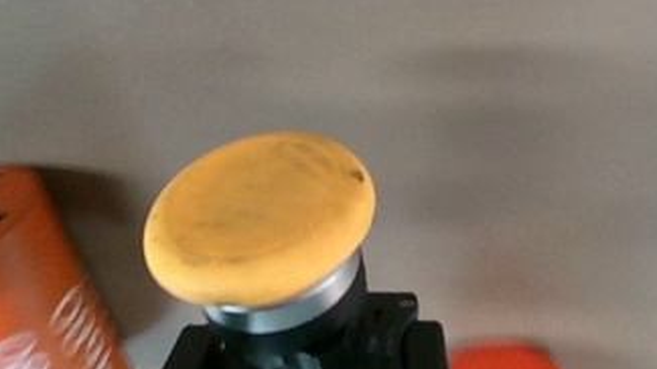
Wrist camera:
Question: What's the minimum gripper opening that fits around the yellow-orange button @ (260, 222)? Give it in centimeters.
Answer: 3.8 centimeters

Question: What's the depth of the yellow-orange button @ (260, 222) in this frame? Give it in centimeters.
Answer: 12.7 centimeters

